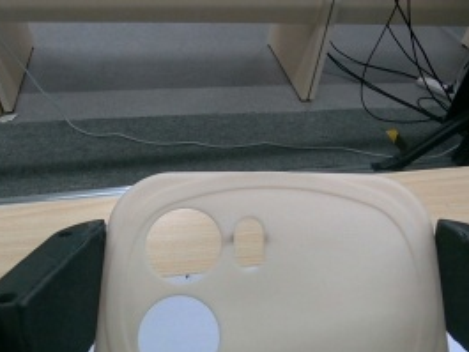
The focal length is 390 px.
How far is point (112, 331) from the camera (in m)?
0.087
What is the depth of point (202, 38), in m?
1.985
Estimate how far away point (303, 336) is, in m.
0.089
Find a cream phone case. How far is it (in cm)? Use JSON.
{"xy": [287, 335], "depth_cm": 8.9}
